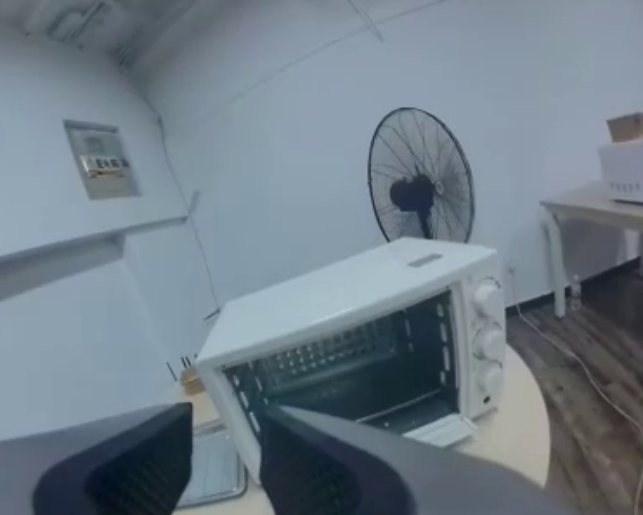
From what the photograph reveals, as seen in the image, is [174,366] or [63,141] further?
[174,366]

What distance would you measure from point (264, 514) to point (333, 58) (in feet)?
7.12

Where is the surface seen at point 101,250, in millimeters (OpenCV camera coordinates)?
(-1261, -70, 1162)

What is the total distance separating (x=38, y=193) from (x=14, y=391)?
94.8 cm

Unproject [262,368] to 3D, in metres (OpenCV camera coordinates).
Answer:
(-0.115, 0.236, 0.515)

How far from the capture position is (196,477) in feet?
1.18

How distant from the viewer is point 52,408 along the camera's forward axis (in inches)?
24.70

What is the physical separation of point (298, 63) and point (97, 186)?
5.079ft

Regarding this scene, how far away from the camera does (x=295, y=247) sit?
1.86 meters

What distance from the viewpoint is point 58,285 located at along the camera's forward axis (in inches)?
33.32

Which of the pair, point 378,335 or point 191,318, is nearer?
point 378,335

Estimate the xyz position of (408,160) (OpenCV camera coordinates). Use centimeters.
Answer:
(44.1, -47.4, 132.1)

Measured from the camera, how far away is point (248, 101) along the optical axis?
170.6 cm

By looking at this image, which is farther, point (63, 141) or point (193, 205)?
point (193, 205)

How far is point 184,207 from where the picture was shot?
1.86m

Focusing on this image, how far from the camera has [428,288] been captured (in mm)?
333

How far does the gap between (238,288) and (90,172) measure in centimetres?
134.0

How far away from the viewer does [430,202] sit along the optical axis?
1362 mm

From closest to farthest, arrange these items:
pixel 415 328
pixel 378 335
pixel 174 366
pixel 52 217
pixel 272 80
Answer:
pixel 415 328 < pixel 378 335 < pixel 52 217 < pixel 174 366 < pixel 272 80

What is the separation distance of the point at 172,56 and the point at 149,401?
8.623 ft

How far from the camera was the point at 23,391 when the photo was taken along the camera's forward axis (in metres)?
0.53

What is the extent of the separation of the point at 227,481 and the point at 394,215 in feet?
4.35

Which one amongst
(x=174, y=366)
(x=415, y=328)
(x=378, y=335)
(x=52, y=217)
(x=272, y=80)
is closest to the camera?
(x=415, y=328)
